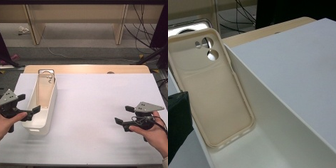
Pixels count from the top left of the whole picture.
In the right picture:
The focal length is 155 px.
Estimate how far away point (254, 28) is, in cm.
203.8
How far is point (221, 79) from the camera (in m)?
0.243
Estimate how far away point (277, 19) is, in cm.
149.4
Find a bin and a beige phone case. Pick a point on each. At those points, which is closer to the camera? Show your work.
Bin: at (274, 107), depth ≈ 18.8 cm
Beige phone case: at (211, 93), depth ≈ 23.3 cm
Comparison: 18.8 < 23.3
Answer: bin
